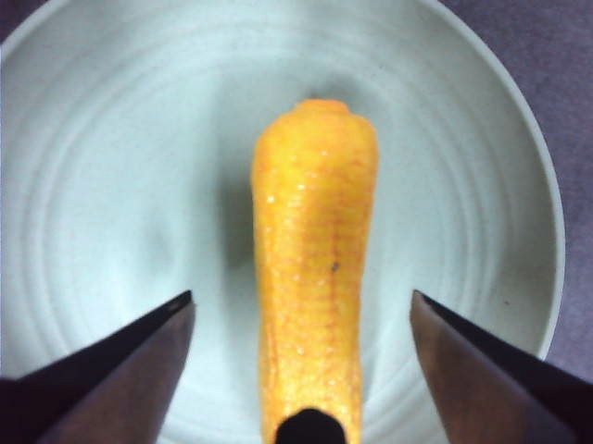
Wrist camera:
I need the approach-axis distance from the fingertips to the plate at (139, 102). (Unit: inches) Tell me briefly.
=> Close to 1.5 in.
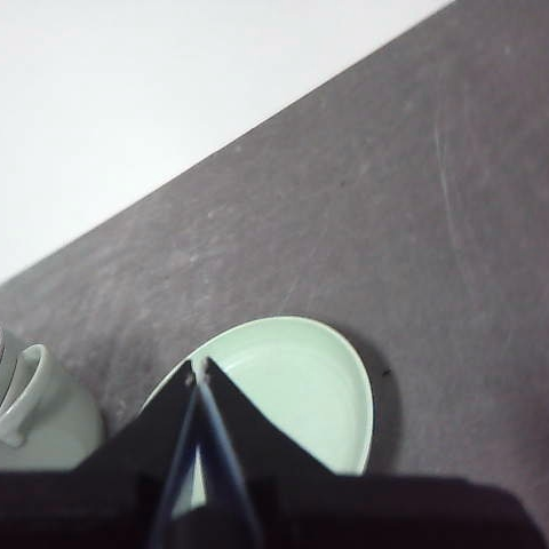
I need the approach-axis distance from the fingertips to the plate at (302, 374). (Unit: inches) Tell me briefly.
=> Close to 7.9 in.
